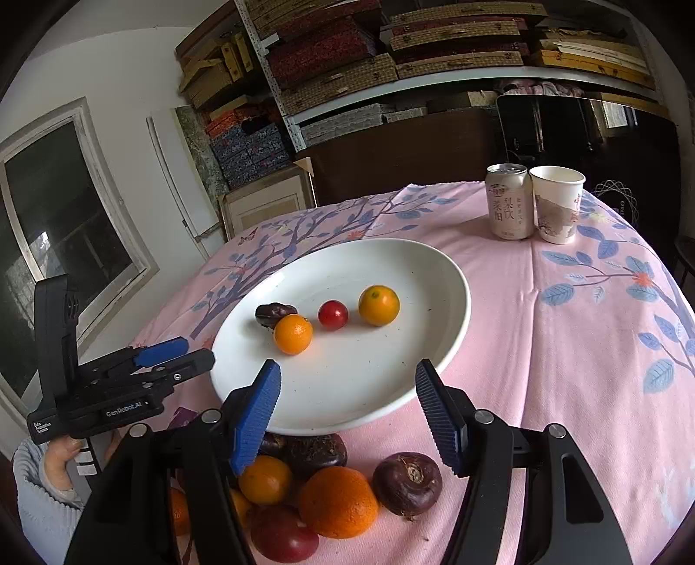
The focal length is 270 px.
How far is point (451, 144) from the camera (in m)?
0.884
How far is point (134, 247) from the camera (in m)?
1.065
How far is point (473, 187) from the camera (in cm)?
45.5
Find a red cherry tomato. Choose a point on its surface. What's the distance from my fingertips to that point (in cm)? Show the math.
Where the fingertips would meet: pixel (352, 369), depth: about 12.9 cm
Red cherry tomato: pixel (332, 315), depth: about 25.0 cm
Ahead = object depth - fingertip depth = 25.0 - 12.9 = 12.1 cm
Right of the fingertips: about -1.7 cm
Down from the fingertips: about -1.8 cm
Total distance = sqrt(ahead^2 + right^2 + down^2) = sqrt(12.1^2 + (-1.7)^2 + (-1.8)^2) = 12.4 cm
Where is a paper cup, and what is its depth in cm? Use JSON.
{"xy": [557, 204], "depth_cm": 22.0}
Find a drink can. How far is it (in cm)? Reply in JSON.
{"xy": [508, 203], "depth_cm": 26.5}
